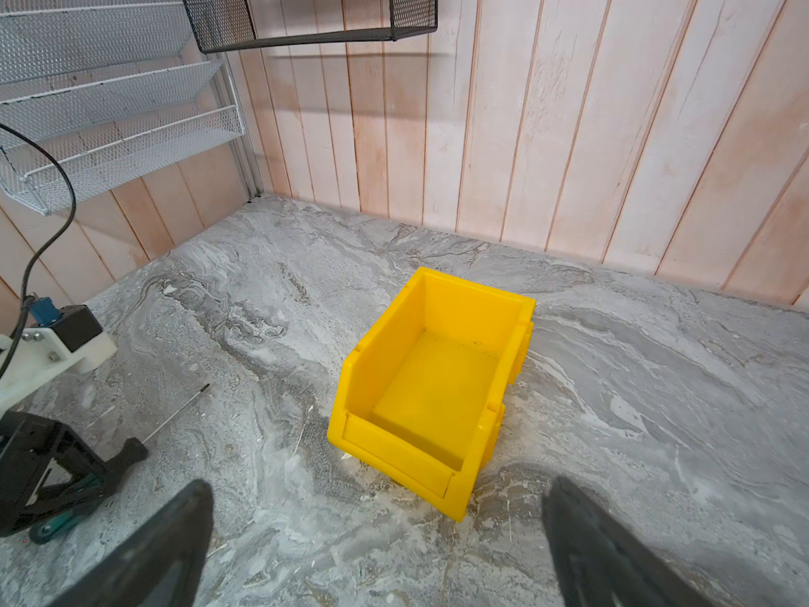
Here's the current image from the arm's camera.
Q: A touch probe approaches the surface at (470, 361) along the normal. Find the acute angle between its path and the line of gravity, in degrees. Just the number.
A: 2
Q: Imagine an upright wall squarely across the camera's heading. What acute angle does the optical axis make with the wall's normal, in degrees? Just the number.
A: 41
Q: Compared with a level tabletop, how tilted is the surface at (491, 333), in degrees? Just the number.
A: 89
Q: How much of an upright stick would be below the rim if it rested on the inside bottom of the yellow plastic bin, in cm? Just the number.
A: 7.6
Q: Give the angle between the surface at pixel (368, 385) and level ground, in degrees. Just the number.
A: 89
